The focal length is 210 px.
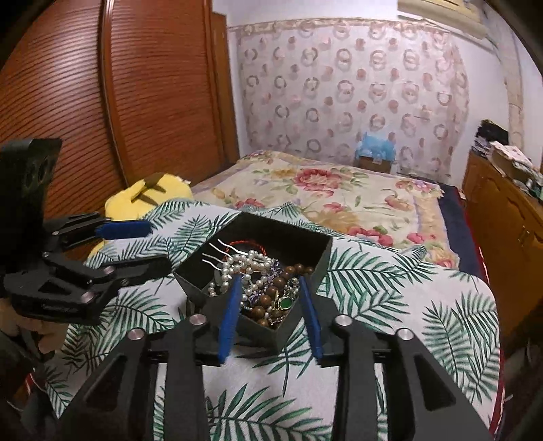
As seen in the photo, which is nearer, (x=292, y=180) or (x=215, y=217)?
(x=215, y=217)

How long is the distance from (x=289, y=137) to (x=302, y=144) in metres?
0.163

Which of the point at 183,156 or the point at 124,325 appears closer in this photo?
the point at 124,325

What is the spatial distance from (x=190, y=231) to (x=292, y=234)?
0.197 meters

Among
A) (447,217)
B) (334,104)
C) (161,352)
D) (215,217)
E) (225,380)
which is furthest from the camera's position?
(334,104)

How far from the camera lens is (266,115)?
1.984 meters

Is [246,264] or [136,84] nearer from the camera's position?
[246,264]

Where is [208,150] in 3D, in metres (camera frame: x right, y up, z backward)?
(-0.395, 0.500, -1.229)

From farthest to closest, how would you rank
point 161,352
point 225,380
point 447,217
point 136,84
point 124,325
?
point 447,217 > point 136,84 > point 124,325 > point 225,380 > point 161,352

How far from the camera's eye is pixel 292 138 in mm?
2022

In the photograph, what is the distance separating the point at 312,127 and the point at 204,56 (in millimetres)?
1260

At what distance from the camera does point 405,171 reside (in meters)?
1.641

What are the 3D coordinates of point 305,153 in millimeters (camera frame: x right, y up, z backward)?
(368, 783, -2059)

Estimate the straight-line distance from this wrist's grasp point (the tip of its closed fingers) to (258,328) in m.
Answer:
0.051

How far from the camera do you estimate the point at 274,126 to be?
2.029 meters

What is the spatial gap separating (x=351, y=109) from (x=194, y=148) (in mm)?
1438

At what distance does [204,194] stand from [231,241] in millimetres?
735

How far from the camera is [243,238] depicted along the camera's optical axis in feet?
0.949

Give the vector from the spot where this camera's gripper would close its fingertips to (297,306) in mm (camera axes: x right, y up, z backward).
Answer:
(23, -31, -44)

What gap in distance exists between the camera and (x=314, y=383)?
14.9cm

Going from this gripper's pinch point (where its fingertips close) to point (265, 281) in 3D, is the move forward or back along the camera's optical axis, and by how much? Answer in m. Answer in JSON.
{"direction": "forward", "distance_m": 0.094}

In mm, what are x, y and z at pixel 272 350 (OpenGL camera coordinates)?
(2, -116, -176)

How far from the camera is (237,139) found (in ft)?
7.139

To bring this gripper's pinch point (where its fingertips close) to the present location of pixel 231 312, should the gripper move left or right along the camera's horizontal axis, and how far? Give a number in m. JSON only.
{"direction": "left", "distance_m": 0.018}

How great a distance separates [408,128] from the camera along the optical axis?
143.4 centimetres

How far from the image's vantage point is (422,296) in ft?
0.660

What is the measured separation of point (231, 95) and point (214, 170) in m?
1.146
